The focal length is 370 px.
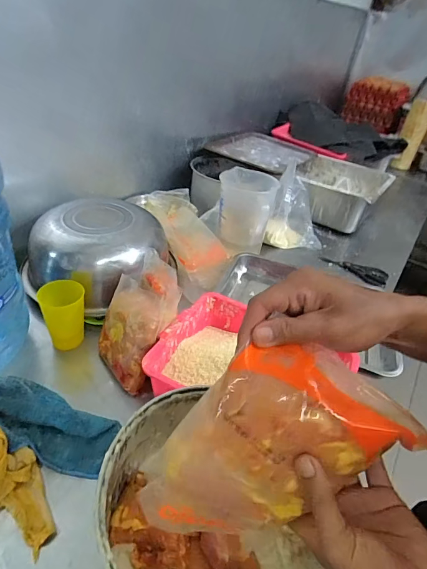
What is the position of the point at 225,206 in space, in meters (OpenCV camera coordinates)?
(0.028, -0.190, 0.903)

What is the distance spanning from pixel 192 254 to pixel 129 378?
0.37 m

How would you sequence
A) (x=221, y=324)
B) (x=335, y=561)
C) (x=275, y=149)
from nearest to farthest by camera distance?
(x=335, y=561)
(x=221, y=324)
(x=275, y=149)

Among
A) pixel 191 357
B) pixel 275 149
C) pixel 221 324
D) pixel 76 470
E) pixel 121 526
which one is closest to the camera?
pixel 121 526

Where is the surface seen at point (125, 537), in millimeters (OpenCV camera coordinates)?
(-97, 279, 410)

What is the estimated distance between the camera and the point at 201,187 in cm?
106.9

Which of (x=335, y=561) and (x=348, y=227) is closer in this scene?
(x=335, y=561)

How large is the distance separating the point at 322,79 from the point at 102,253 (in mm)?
2028

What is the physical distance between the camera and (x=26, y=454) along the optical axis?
49.9 centimetres

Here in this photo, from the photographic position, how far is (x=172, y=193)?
108.6 cm

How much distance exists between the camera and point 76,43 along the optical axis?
853 mm

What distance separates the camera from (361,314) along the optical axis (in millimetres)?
297

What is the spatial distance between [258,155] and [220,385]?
1090mm

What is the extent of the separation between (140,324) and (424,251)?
2205 millimetres

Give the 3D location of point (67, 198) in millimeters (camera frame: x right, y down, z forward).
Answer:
(-379, -223, 947)

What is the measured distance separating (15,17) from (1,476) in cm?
79.9

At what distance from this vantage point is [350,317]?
293 mm

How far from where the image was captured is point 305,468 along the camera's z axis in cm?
27.6

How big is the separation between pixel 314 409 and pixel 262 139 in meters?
1.33

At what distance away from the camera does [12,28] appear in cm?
70.4

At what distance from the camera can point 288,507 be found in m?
0.31

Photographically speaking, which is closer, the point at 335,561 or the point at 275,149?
the point at 335,561

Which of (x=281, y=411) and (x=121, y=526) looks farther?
(x=121, y=526)
